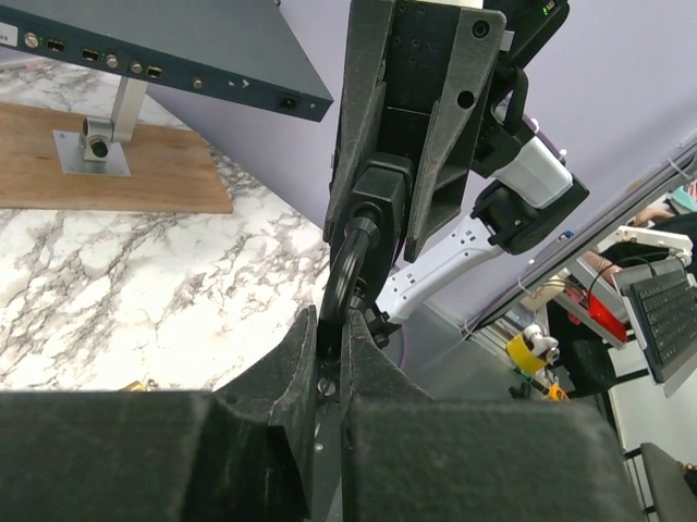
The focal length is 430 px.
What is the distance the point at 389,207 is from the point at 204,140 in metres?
0.873

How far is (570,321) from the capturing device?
156.2cm

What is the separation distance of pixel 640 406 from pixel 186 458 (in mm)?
3125

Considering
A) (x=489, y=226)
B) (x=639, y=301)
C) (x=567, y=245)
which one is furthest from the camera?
(x=567, y=245)

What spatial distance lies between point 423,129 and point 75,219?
607 millimetres

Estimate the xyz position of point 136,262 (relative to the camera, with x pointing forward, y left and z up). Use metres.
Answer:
(0.645, 0.326, 0.006)

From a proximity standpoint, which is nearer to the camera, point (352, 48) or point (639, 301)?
point (352, 48)

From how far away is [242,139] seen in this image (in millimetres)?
931

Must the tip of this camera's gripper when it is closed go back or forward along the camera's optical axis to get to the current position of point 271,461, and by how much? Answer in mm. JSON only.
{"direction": "back", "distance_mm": 97}

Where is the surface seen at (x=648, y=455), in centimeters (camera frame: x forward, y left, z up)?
(185.2, -130.4, -83.0)

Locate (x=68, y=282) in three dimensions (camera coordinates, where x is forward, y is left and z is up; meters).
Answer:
(0.571, 0.383, -0.022)

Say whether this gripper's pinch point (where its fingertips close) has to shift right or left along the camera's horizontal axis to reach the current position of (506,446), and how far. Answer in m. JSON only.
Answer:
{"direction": "right", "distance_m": 0.018}

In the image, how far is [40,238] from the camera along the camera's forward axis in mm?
587

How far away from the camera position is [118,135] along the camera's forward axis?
0.688 meters

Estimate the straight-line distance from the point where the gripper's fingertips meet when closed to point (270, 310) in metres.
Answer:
0.598

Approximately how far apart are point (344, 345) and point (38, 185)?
70.3 centimetres

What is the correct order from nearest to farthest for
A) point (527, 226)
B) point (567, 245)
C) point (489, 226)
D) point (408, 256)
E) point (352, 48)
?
point (408, 256) → point (352, 48) → point (527, 226) → point (489, 226) → point (567, 245)

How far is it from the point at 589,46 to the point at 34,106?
90.7 centimetres

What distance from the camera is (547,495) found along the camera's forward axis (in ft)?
0.097

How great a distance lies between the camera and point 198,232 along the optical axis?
2.458 feet

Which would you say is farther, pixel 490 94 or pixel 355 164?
pixel 490 94

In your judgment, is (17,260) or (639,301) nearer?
(17,260)

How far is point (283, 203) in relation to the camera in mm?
931

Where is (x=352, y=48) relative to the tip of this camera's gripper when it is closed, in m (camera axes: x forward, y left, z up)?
(0.060, -0.007, 0.127)

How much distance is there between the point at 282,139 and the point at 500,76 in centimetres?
66.2

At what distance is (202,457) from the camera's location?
0.104 feet

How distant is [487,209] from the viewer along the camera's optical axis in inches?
22.77
